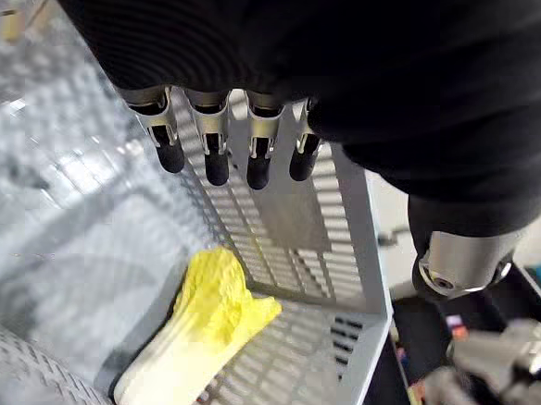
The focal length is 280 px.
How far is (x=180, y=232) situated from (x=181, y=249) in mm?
21

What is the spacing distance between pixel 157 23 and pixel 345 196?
0.20 meters

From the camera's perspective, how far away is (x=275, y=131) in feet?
0.54

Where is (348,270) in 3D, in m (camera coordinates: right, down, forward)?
(0.083, 0.072, 0.293)

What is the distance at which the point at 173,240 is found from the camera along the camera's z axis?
33.2 cm

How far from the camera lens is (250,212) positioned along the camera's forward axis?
0.32 meters

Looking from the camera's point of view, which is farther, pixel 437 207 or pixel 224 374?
pixel 224 374

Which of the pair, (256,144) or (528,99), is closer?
(528,99)

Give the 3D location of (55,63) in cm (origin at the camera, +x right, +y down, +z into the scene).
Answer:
(-17.0, -11.0, 22.7)

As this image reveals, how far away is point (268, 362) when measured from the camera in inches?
12.15

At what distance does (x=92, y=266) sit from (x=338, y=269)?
24.6cm

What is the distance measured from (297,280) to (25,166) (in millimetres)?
291

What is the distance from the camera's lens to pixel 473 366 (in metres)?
0.19

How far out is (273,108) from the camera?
0.458ft

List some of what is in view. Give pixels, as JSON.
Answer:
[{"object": "mesh floor", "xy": [285, 364]}]

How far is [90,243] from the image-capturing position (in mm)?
262

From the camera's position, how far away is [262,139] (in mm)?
167
